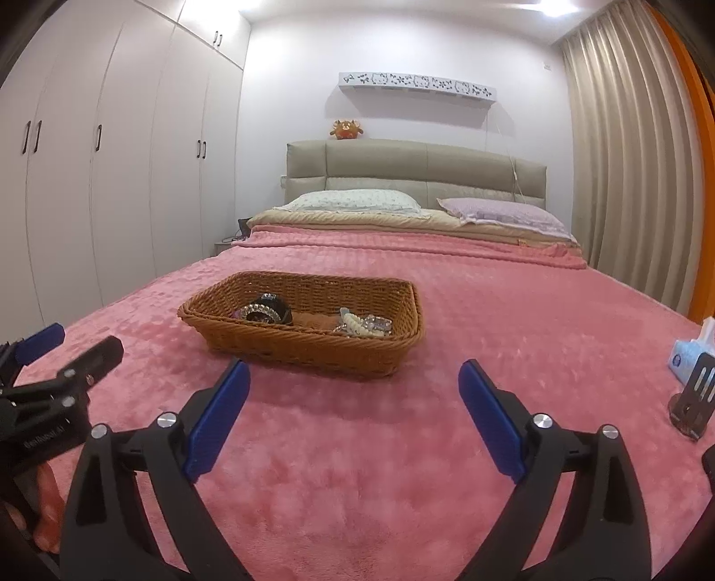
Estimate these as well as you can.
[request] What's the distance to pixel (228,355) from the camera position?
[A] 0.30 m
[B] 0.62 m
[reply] [A]
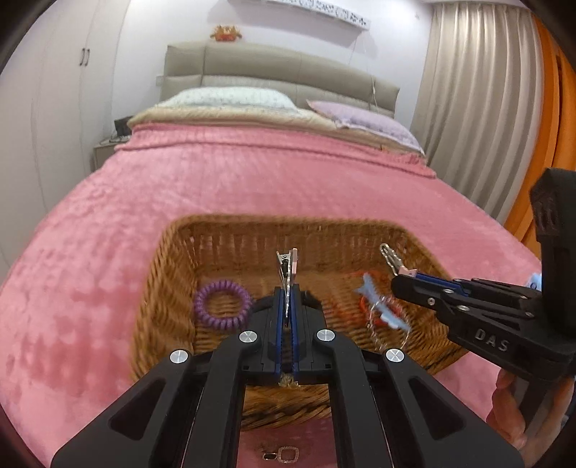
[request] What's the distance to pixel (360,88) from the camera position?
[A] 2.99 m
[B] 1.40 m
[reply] [B]
